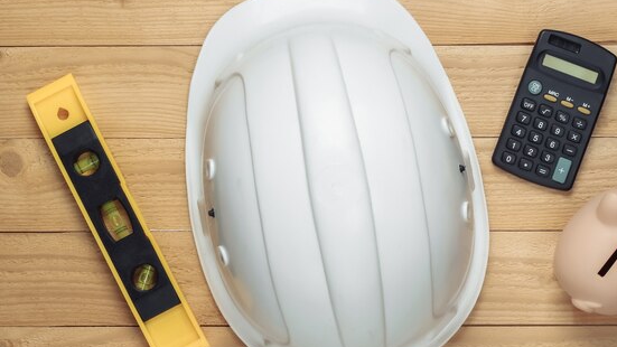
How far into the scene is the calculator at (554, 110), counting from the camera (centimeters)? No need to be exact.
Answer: about 93 centimeters
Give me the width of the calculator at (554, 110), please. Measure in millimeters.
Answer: about 63 millimeters
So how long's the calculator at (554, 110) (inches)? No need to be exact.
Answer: about 4 inches
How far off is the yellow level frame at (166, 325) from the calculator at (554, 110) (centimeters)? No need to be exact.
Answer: about 33 centimeters
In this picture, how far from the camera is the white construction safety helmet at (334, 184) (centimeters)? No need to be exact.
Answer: about 82 centimeters
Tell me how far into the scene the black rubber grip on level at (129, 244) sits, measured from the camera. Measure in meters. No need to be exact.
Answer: about 0.92 meters
